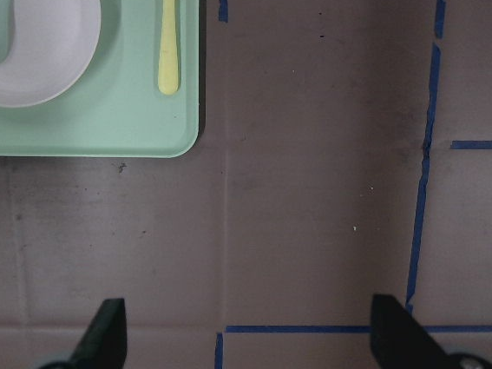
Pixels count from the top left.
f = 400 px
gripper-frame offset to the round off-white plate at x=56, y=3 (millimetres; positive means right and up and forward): [-184, 197, 288]
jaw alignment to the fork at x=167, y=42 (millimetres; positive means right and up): [-68, 157]
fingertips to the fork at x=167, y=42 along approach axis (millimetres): 291
